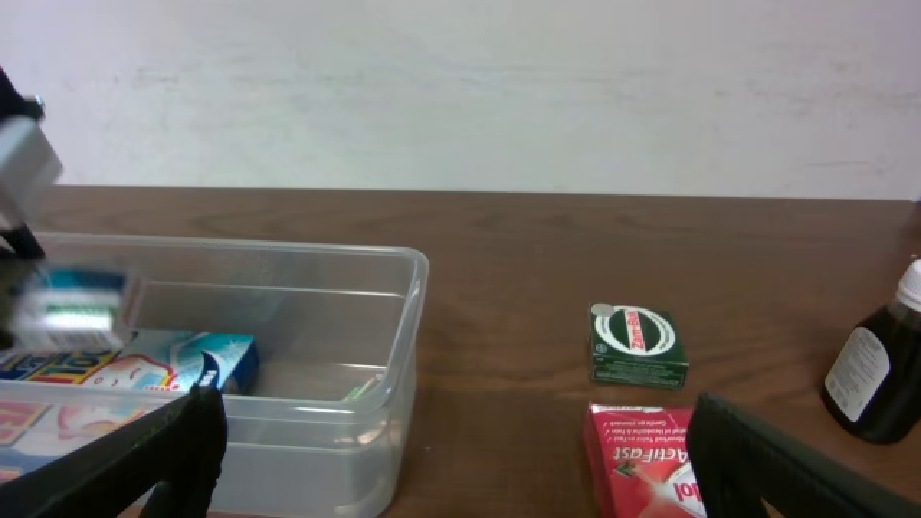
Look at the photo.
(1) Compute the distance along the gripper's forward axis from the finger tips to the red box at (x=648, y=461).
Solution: Approximately 0.099 meters.
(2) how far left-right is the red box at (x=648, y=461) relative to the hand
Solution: Looks like 0.096 meters right.
